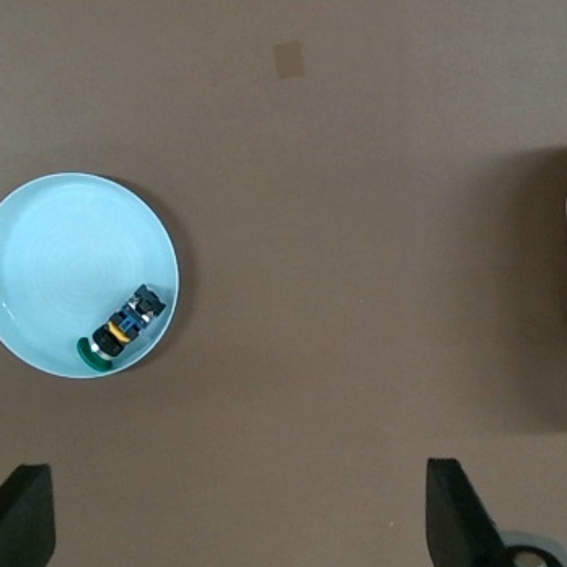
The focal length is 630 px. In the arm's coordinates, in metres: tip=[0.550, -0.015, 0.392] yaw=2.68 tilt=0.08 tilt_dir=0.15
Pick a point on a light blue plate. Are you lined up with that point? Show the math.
Light blue plate: at (70, 243)
Going straight down, the gripper lands at: (300, 244)
Error right in the image ≈ -0.207 m
Error up in the image ≈ 0.003 m
Image right, in the arm's axes = (cos(yaw), sin(yaw)) = (cos(2.68), sin(2.68)) = (-0.895, 0.445)
Image up, in the arm's axes = (-sin(yaw), cos(yaw)) = (-0.445, -0.895)
Move = error right × image right + error up × image up = -0.207 × (-0.895, 0.445) + 0.003 × (-0.445, -0.895) = (0.184, -0.095) m
Target = tip + move = (0.550, -0.015) + (0.184, -0.095) = (0.734, -0.110) m
Length of the move = √(0.184² + (-0.095)²) = 0.207 m
Lined up (within 0.02 m)? 0.207 ≥ 0.02, so no
